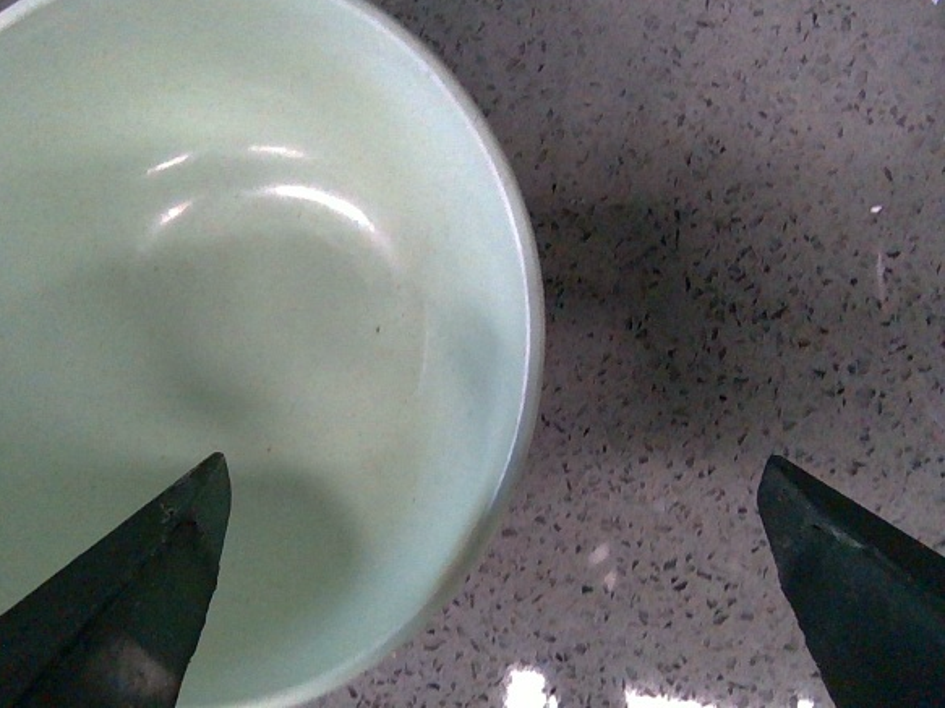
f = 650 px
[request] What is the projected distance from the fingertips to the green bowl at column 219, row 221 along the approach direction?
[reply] 7.8 centimetres.
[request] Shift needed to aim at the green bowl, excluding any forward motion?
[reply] Left: 6.0 centimetres, then up: 1.2 centimetres.
